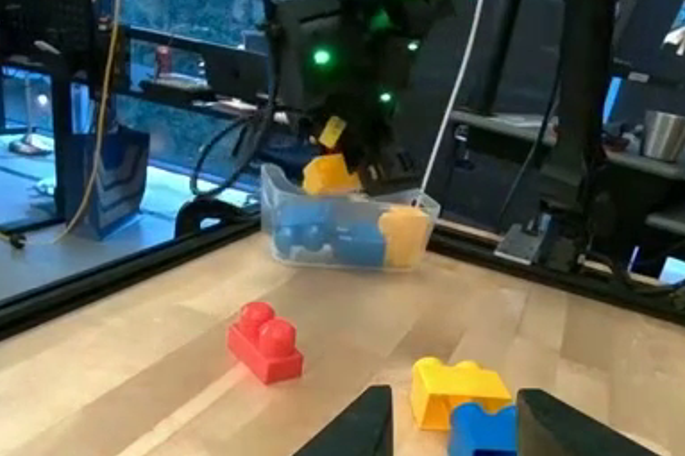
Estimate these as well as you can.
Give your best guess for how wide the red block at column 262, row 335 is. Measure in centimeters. around 6.2 centimeters
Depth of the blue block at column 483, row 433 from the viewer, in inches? around 14.4 inches
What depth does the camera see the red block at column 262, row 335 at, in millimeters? around 427 millimeters
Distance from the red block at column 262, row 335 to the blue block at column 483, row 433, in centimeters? around 17.5 centimeters
